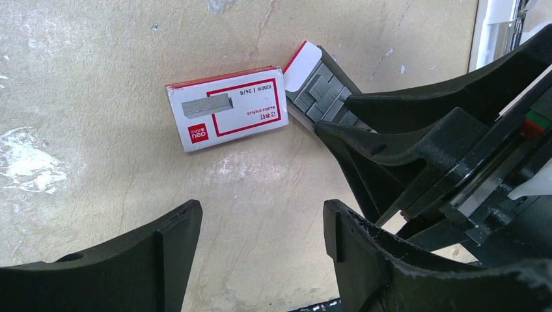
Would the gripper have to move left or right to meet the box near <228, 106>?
left

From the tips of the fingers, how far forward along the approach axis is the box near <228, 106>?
5.2 centimeters

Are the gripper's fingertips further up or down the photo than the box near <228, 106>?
down

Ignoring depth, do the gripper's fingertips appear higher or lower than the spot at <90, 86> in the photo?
lower

